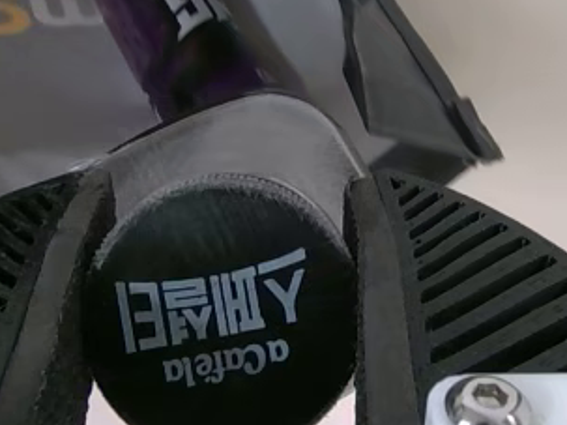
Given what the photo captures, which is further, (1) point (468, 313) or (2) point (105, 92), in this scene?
(2) point (105, 92)

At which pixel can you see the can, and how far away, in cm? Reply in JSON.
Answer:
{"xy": [159, 14], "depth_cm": 33.3}

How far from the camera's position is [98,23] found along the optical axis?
1.297 feet

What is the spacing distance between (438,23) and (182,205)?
336mm

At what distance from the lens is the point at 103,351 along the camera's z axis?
100mm

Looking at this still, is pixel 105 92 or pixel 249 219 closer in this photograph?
pixel 249 219

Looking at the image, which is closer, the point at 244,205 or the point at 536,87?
the point at 244,205

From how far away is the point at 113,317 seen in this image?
100 mm

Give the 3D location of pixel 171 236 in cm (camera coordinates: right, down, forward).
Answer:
(-1.5, 0.3, 9.9)

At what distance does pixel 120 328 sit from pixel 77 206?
0.065 ft

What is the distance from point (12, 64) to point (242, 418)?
0.333 metres

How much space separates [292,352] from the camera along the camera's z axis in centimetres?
10.1

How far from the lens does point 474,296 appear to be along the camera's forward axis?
87mm

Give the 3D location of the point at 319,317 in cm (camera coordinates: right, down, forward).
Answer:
(0.5, 1.4, 10.0)

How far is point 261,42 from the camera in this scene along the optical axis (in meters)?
0.349

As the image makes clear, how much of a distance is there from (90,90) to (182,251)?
305 mm

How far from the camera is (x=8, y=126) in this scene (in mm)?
373

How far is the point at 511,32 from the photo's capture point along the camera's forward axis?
0.396m
